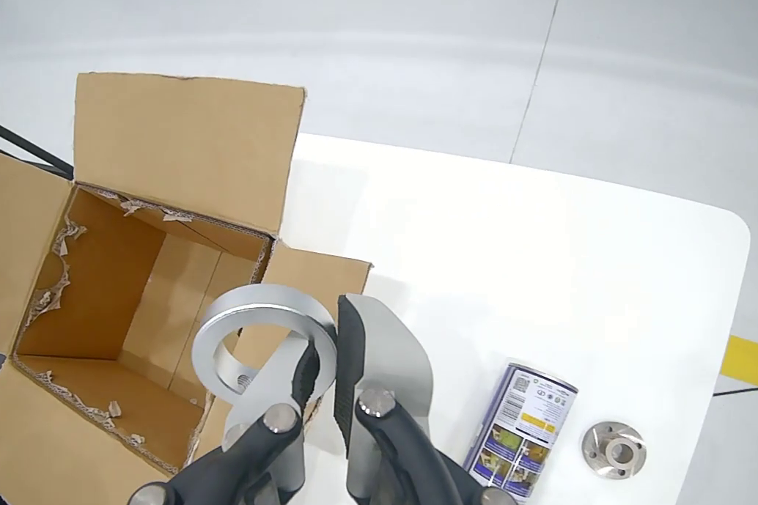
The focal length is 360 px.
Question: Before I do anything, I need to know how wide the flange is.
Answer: 0.059m.

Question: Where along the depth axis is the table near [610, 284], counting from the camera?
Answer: 0.371m.

